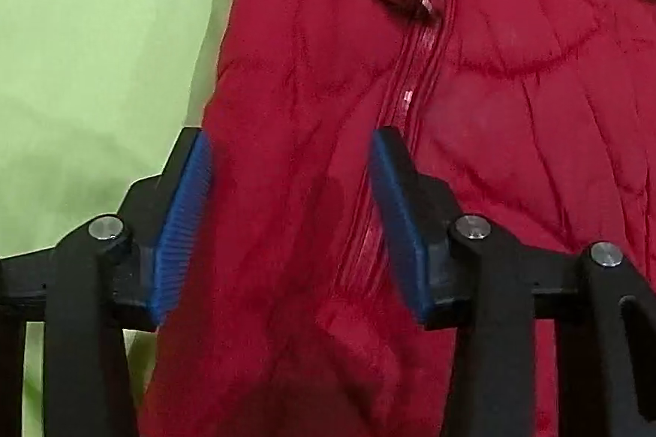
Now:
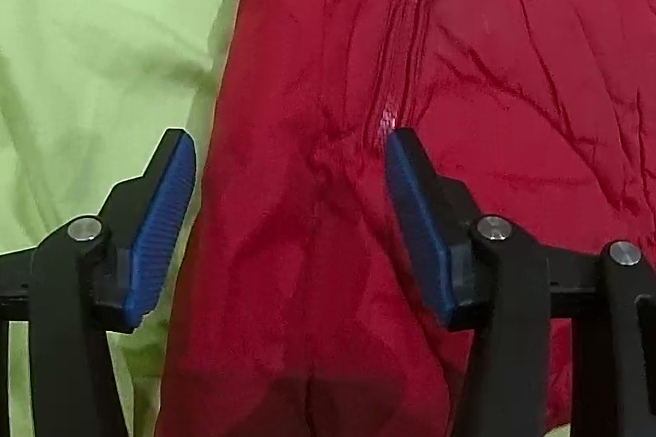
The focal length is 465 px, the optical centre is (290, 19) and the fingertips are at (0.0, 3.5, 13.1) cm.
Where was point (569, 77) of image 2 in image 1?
[575, 175]
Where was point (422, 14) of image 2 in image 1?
[412, 129]
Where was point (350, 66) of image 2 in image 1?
[322, 218]
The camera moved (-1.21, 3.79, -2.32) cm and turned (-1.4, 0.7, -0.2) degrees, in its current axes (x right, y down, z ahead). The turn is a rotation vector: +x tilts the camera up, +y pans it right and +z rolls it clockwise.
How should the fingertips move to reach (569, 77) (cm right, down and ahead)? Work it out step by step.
Match in image 1: (575, 175)
Lens distortion: too large to triangulate
Depth ≈ 19.7 cm
Right of the camera ≈ 13.7 cm
Down from the camera ≈ 2.8 cm
From the fingertips = (right, down, depth) - fingertips = (13.7, 2.8, 19.7) - (0.0, 3.5, 13.1) = (13.7, -0.7, 6.6) cm
Between the fingers? no
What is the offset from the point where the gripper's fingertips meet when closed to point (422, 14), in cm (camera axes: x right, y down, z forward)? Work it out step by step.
Match in image 1: (412, 129)
Lens distortion: small
With the camera's turn undone = (412, 129) rotated by (1.4, -0.7, 0.2) degrees = (405, 117)
Parallax in y = 117 - 14 = 103 px
Pixels from centre = 117 - 19 = 98 px
Depth = (focal length * move down - pixels from centre * move ahead) / parallax = (465 * 3.79 - 98 * (-2.32)) / 103 = (1762.35 - (-227.36)) / 103 = 1989.71 / 103 = 19.3 cm
Right of the camera = (x - centre x) * depth / focal length = (422 - 290) * 19.3 / 465 = 5.5 cm
Down from the camera = (y - centre y) * depth / focal length = (14 - 19) * 19.3 / 465 = -0.2 cm
From the fingertips = (right, down, depth) - fingertips = (5.5, -0.2, 19.3) - (0.0, 3.5, 13.1) = (5.5, -3.7, 6.2) cm
Between the fingers? no
